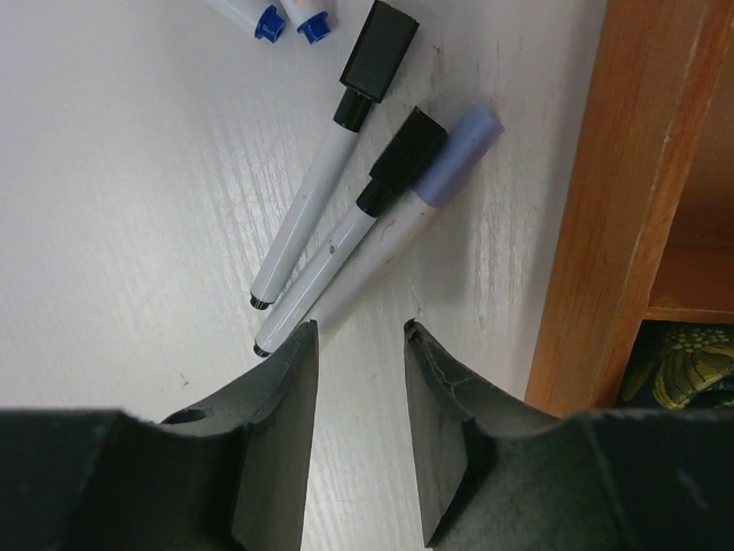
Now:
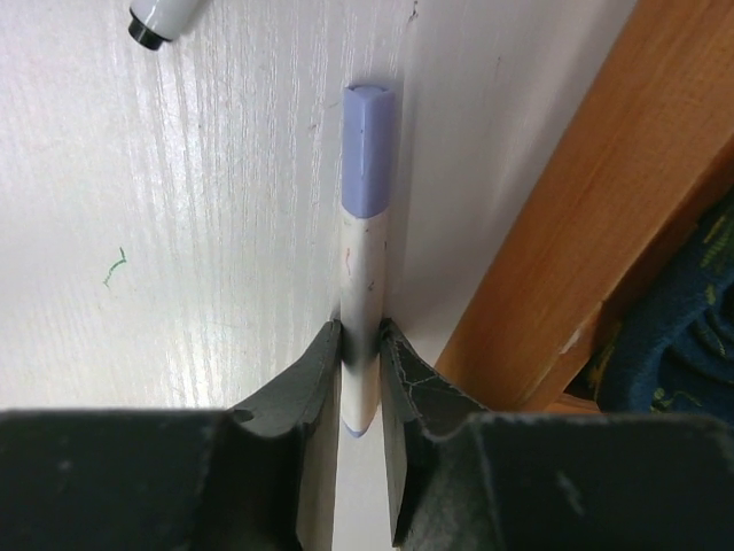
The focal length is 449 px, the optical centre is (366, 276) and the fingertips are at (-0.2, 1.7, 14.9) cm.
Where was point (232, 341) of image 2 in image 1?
[350, 512]
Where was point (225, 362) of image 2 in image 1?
[347, 526]
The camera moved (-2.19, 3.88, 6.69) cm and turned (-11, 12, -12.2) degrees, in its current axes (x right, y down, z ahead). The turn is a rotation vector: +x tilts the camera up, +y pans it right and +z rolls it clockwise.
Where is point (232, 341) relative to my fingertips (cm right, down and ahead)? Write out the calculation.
In image 1: (350, 512)
Lens distortion: small
With the camera's turn undone = (350, 512) rotated by (11, -12, 12.2) degrees = (220, 400)
Disparity in y = 400 - 341 = 59 px
Pixels from centre = 400 - 276 = 124 px
Depth = (focal length * move down - pixels from centre * move ahead) / disparity = (449 * 3.88 - 124 * 6.69) / 59 = (1742.12 - 829.56) / 59 = 912.56 / 59 = 15.5 cm
Right of the camera = (x - centre x) * depth / focal length = (232 - 366) * 15.5 / 449 = -4.6 cm
Down from the camera = (y - centre y) * depth / focal length = (341 - 276) * 15.5 / 449 = 2.2 cm
Offset = (right, down, depth) - fingertips = (-4.6, 2.2, 15.5) - (-0.2, 1.7, 14.9) = (-4.4, 0.5, 0.6) cm
Between the fingers? maybe
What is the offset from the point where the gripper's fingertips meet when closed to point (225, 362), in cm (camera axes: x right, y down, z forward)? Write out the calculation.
In image 1: (347, 526)
Lens distortion: small
With the camera's turn undone = (347, 526) rotated by (11, -12, 12.2) degrees = (214, 412)
Disparity in y = 412 - 362 = 50 px
Pixels from centre = 412 - 276 = 136 px
Depth = (focal length * move down - pixels from centre * move ahead) / disparity = (449 * 3.88 - 136 * 6.69) / 50 = (1742.12 - 909.84) / 50 = 832.28 / 50 = 16.6 cm
Right of the camera = (x - centre x) * depth / focal length = (225 - 366) * 16.6 / 449 = -5.2 cm
Down from the camera = (y - centre y) * depth / focal length = (362 - 276) * 16.6 / 449 = 3.2 cm
Offset = (right, down, depth) - fingertips = (-5.2, 3.2, 16.6) - (-0.2, 1.7, 14.9) = (-5.0, 1.5, 1.7) cm
Between the fingers? no
